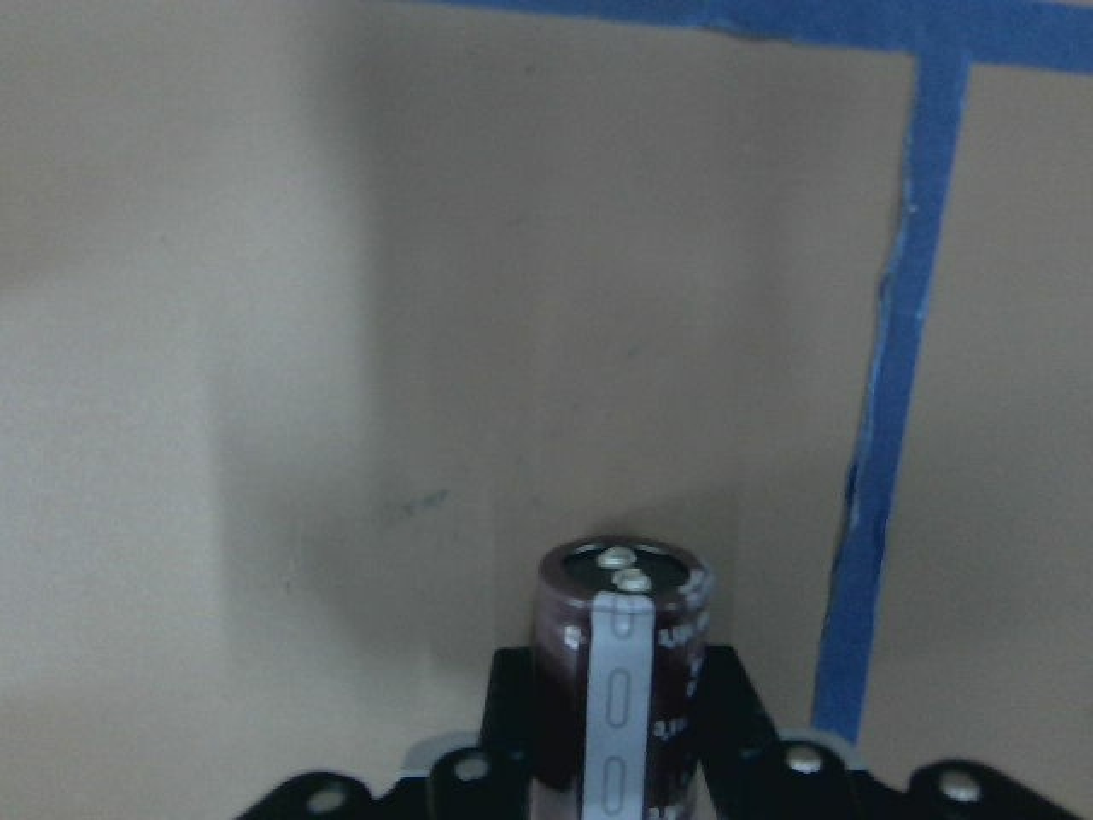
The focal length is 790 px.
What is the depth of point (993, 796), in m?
0.102
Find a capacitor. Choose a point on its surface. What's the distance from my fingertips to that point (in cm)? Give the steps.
Where the fingertips would meet: pixel (612, 696), depth ≈ 16.0 cm
Capacitor: pixel (619, 656), depth ≈ 12.5 cm
Ahead = object depth - fingertip depth = 12.5 - 16.0 = -3.5 cm
Right of the fingertips ≈ -0.2 cm
Down from the fingertips ≈ -1.9 cm
Total distance = √(ahead² + right² + down²) = √((-3.5)² + (-0.2)² + (-1.9)²) = 4.0 cm
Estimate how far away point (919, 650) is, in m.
0.161
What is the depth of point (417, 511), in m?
0.149
